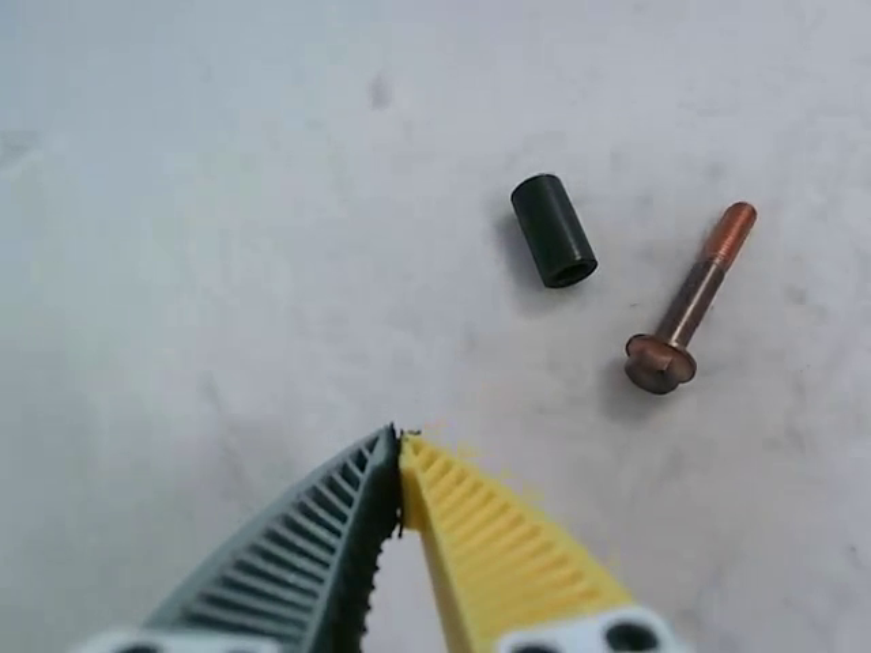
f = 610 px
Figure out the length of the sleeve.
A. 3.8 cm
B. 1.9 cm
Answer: A. 3.8 cm
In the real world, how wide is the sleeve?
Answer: 1.8 cm
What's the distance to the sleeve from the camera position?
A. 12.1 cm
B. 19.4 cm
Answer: B. 19.4 cm
